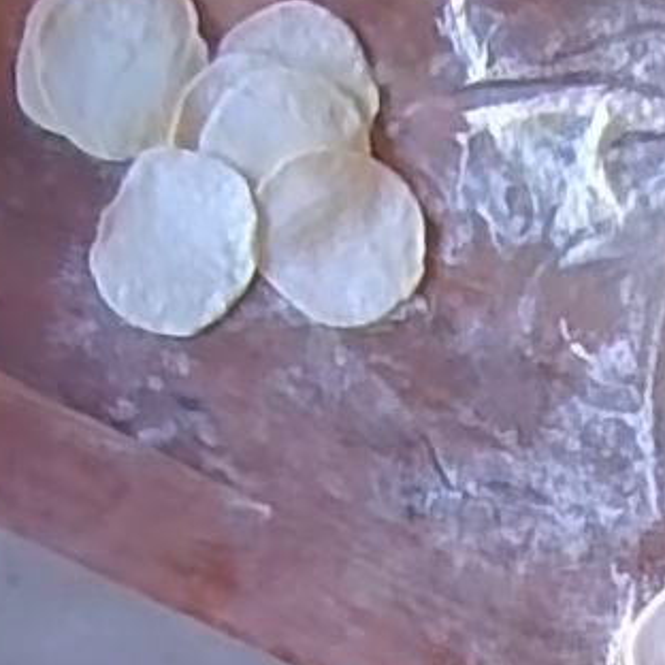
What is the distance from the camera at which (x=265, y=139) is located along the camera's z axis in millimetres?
502

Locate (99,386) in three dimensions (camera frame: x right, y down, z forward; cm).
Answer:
(-8.7, 2.1, 51.6)

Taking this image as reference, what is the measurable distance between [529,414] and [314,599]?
0.352 feet

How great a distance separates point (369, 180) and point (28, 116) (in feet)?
0.424

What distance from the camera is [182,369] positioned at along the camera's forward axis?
512mm

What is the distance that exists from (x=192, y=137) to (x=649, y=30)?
0.171 meters

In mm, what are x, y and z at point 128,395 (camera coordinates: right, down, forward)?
(-76, 24, 515)

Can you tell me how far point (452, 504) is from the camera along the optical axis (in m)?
0.500

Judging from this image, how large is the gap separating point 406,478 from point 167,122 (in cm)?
15.8

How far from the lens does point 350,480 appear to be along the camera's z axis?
0.505 metres

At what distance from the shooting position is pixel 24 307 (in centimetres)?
52.4

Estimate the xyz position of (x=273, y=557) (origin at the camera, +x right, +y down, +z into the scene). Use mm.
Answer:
(-22, 85, 508)

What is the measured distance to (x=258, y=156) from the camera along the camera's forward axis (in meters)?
0.503

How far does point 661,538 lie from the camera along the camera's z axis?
0.490 m

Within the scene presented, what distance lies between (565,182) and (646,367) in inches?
2.94

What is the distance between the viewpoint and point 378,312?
0.503 metres

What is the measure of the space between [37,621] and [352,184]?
770 mm

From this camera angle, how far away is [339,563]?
0.505 metres
